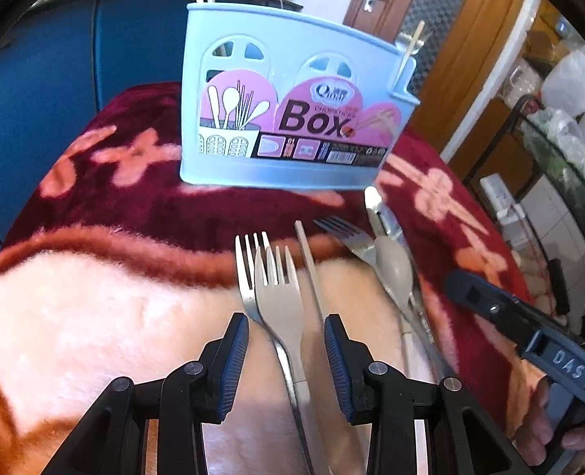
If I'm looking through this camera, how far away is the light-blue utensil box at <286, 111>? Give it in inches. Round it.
6
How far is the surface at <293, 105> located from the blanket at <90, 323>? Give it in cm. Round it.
18
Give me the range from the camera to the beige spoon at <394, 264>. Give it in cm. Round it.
17
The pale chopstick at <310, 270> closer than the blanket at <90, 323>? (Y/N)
N
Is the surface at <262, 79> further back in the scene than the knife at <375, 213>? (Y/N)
N
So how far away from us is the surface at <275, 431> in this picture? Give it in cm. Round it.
9
